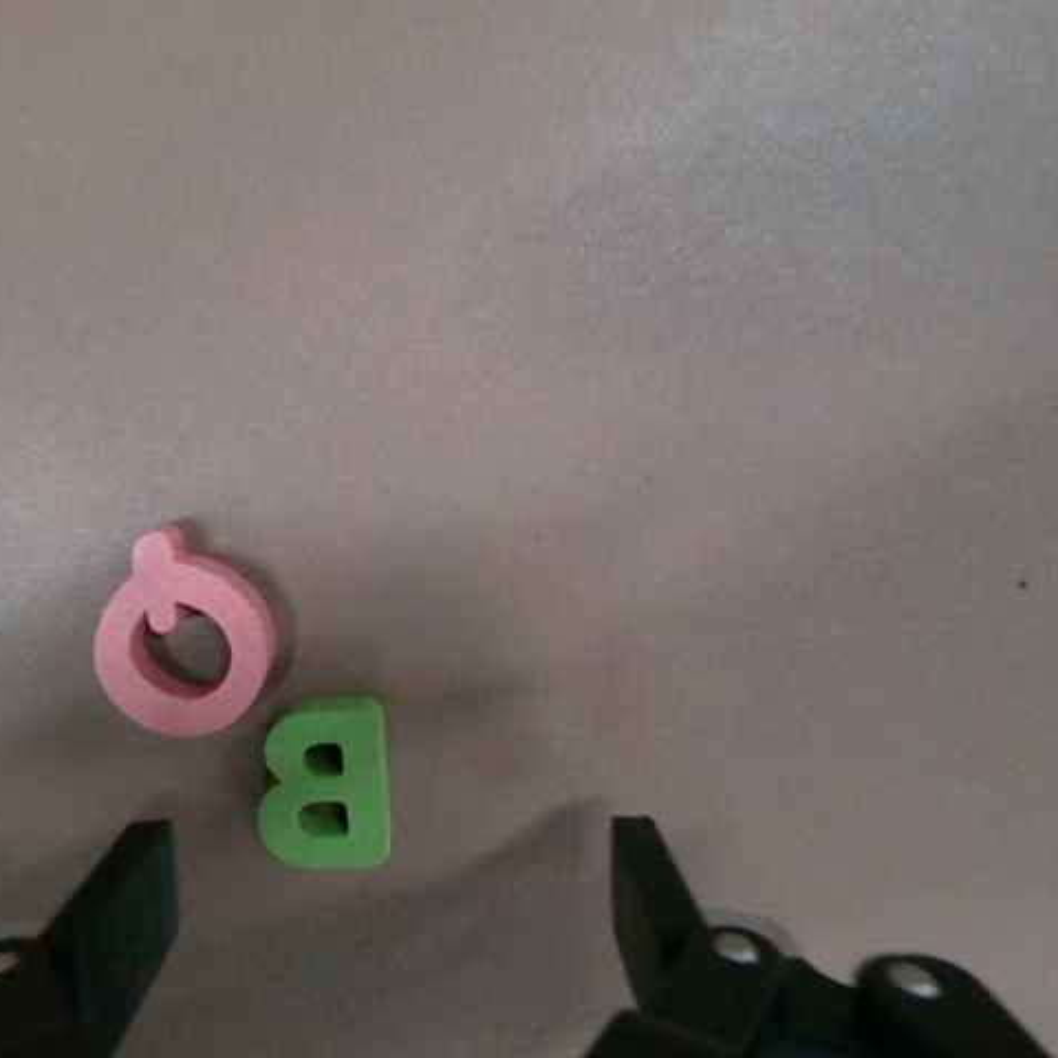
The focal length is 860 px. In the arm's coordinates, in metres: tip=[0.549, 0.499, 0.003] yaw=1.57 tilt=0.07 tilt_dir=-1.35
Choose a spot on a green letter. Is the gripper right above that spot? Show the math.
Green letter: at (322, 816)
Where the gripper would land: (392, 842)
Error right in the image ≈ -0.013 m
Error up in the image ≈ 0.005 m
Image right, in the arm's axes = (cos(yaw), sin(yaw)) = (cos(1.57), sin(1.57)) = (0.001, 1.000)
Image up, in the arm's axes = (-sin(yaw), cos(yaw)) = (-1.000, 0.001)
Move = error right * image right + error up * image up = -0.013 * (0.001, 1.000) + 0.005 * (-1.000, 0.001) = (-0.005, -0.013) m
Goal = tip + move = (0.549, 0.499) + (-0.005, -0.013) = (0.544, 0.486) m
Length of the move = sqrt((-0.005)^2 + (-0.013)^2) = 0.014 m
Lined up (within 0.02 m)? 0.014 < 0.02, so yes
